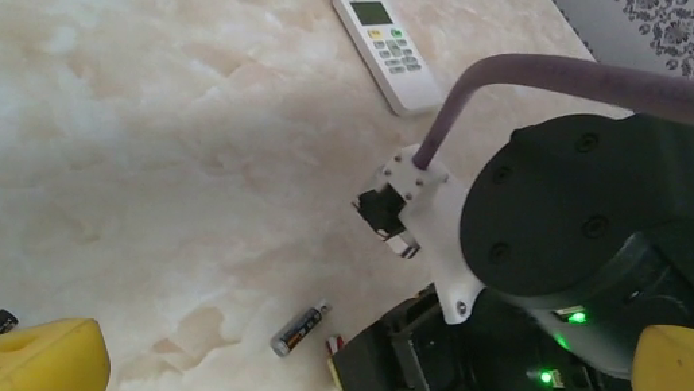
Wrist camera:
Operator: If a grayscale depth render shows close things white and distant things black, which would be blacker, the white remote or the grey battery at pixel (291, 333)?
Robot: the white remote
Operator: With a dark bar growing down from the image's top, would the grey battery at pixel (291, 333) stay uncovered longer than the white remote?
Robot: yes
Operator: If you nudge a selection box from the grey battery at pixel (291, 333) to the white remote on this image using arrow keys, do you press right or left?
Robot: right
Operator: To bring the grey battery at pixel (291, 333) toward the white remote, should the gripper drag it rightward in the image?
Robot: yes
Operator: Scanning this photo from bottom to top, which of the grey battery at pixel (291, 333) or the white remote do you reach last?
Robot: the white remote
Operator: If a ripple spread out evenly in all directions from the camera, which object would it pass second, the grey battery at pixel (291, 333) or the white remote?
Robot: the white remote
